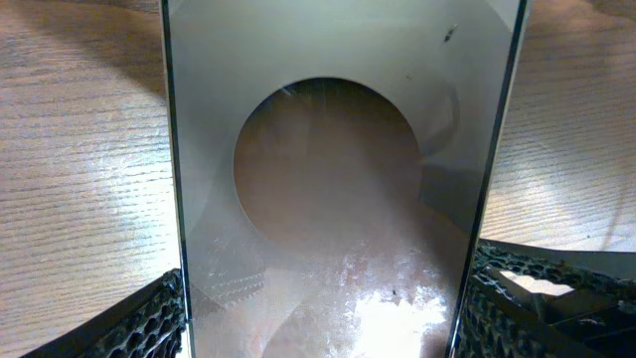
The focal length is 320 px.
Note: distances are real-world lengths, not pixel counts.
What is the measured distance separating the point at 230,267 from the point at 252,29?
0.060 metres

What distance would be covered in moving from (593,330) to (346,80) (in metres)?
0.148

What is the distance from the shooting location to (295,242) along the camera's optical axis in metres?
0.084

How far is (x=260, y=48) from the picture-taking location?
0.065 meters

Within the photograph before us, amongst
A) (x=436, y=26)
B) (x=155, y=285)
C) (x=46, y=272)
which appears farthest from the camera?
(x=46, y=272)

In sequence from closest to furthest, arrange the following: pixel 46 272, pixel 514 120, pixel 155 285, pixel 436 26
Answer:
1. pixel 436 26
2. pixel 155 285
3. pixel 46 272
4. pixel 514 120

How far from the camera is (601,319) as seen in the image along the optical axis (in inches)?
5.01

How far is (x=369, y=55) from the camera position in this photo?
65 mm

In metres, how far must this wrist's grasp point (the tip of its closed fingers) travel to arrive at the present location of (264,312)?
0.017

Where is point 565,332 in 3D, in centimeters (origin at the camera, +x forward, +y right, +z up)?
(13.5, 10.4, -6.5)

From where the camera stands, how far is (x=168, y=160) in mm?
138

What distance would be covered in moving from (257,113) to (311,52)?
17 mm

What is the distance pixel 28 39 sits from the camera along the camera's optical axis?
0.105 meters

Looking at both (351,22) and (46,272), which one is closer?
(351,22)

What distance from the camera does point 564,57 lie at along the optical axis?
0.168 meters

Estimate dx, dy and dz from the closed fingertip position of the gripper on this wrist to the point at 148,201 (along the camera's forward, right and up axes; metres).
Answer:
(0.050, -0.077, 0.024)

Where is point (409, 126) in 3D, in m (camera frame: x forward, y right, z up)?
(0.070, 0.020, 0.011)

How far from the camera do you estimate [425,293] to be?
0.300ft

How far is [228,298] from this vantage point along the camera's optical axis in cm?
9.5

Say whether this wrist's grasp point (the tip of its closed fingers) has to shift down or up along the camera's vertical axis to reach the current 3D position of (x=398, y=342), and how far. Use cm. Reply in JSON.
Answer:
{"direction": "down", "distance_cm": 1.8}

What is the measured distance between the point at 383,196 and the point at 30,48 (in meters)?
0.125

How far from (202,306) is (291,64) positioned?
7.5cm

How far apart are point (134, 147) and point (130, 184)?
18mm

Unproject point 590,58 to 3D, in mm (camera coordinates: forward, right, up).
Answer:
(173, 146, 66)

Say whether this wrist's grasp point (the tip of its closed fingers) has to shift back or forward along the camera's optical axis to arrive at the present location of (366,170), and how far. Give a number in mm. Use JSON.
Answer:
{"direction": "back", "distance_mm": 21}

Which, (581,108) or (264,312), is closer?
(264,312)

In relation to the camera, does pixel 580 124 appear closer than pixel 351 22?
No
